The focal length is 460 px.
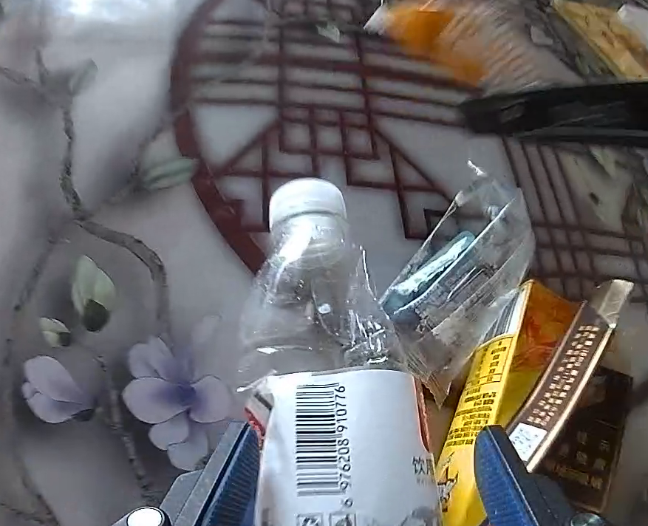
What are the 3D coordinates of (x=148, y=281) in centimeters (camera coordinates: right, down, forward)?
(-7.6, 0.6, 18.5)

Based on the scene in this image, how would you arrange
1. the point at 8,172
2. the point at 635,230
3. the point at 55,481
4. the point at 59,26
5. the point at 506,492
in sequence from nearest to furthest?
1. the point at 506,492
2. the point at 55,481
3. the point at 8,172
4. the point at 59,26
5. the point at 635,230

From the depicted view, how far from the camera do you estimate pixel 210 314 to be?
0.608 feet

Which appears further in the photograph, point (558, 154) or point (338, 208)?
point (558, 154)

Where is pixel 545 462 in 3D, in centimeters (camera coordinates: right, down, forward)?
(7.7, 6.8, 13.3)

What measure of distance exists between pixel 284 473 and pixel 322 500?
0.043 ft

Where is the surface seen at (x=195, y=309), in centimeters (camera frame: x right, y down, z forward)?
(-5.4, 1.8, 18.5)

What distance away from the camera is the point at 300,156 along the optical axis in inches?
8.95

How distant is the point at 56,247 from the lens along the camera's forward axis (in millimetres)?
182

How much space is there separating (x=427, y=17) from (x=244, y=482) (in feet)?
0.566

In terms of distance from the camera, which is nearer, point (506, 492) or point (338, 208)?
point (506, 492)

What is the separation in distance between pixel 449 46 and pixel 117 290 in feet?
0.550

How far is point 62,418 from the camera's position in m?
0.154

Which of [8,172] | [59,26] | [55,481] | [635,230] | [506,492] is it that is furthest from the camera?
[635,230]

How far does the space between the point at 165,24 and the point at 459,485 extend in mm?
299

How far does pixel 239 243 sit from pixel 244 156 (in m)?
0.048

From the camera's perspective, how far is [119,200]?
0.198 meters

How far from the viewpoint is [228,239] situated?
20.0 cm

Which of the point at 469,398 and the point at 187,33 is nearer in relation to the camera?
the point at 469,398

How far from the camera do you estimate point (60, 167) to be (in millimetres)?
198

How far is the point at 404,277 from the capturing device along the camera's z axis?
0.195m

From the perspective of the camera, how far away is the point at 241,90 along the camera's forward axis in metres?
0.239

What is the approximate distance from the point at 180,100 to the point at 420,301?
16.3 cm
